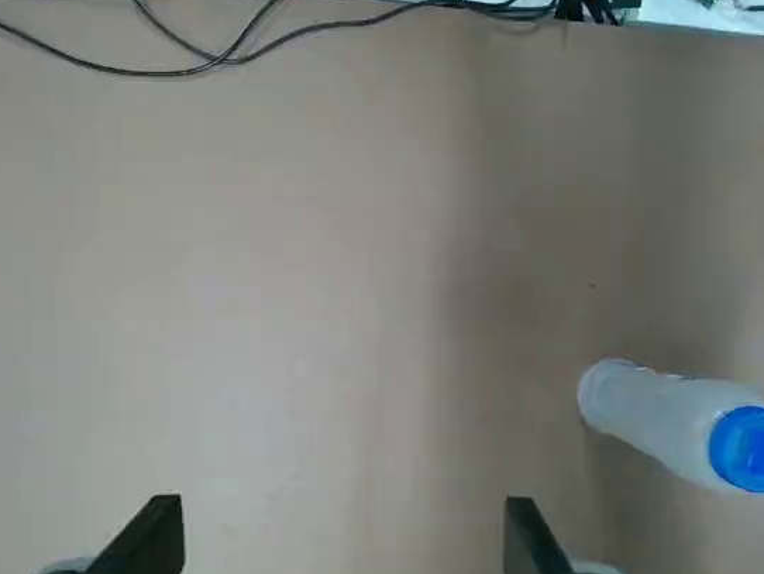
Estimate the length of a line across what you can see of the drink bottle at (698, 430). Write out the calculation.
Real size ~ 8.5 cm
Edges: (688, 479), (709, 379)
Apparent size = sqrt((709 - 688)**2 + (479 - 379)**2) = 102 px
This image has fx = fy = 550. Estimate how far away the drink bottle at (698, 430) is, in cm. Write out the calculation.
Distance from the camera = focal length * real size / apparent size = 550 * 8.5 / 102 = 45.8 cm
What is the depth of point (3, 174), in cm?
61.3
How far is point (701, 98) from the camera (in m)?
0.627
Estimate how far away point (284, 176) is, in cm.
62.1
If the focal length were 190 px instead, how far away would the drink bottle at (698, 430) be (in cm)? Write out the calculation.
Distance from the camera = focal length * real size / apparent size = 190 * 8.5 / 102 = 15.8 cm
